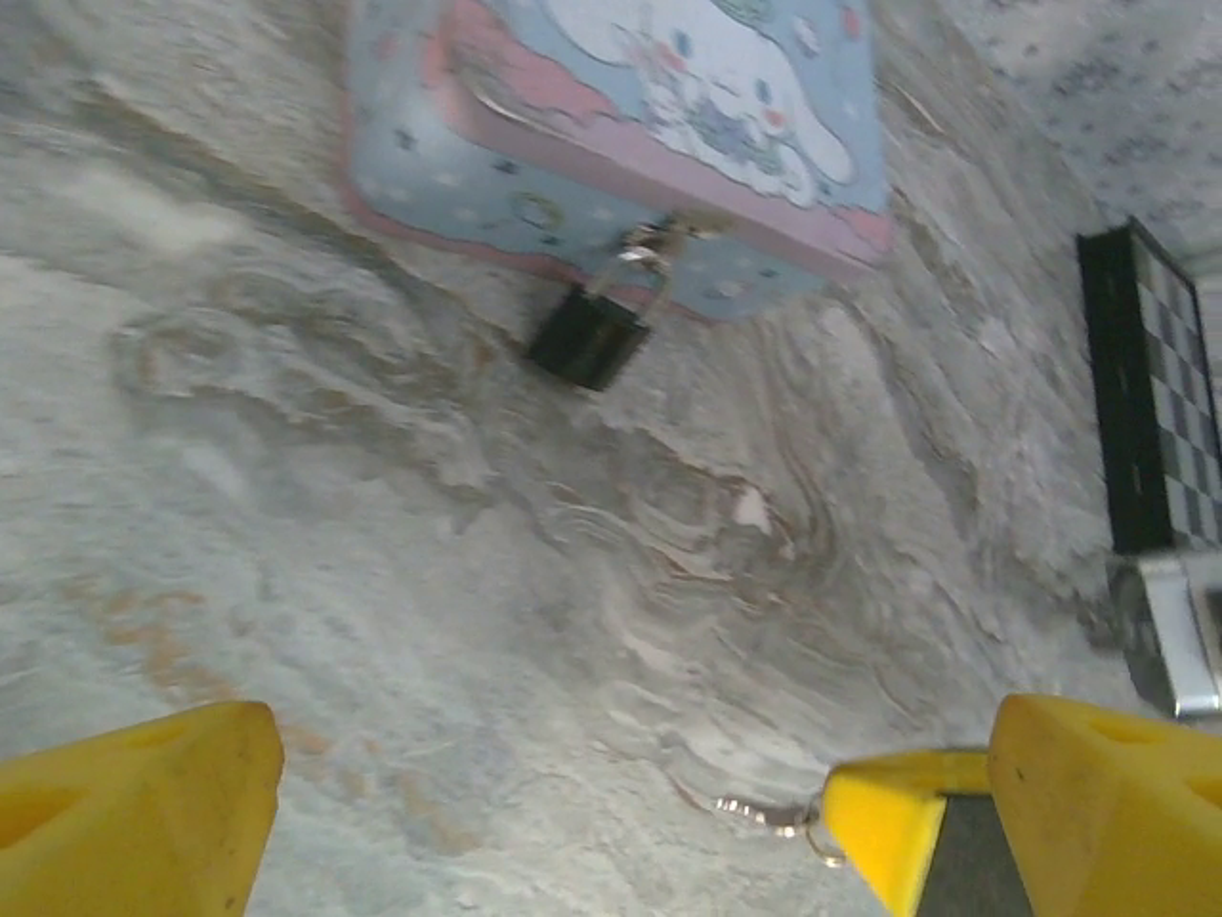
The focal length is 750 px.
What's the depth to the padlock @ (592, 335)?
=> 24.1 centimeters
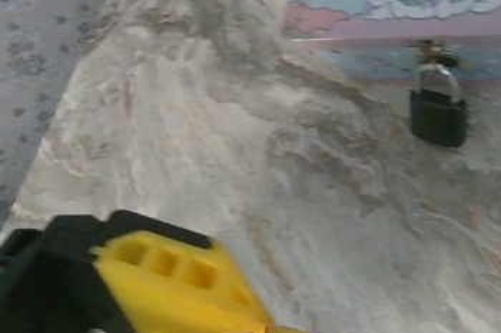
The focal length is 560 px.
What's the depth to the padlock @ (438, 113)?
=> 31.0 centimeters
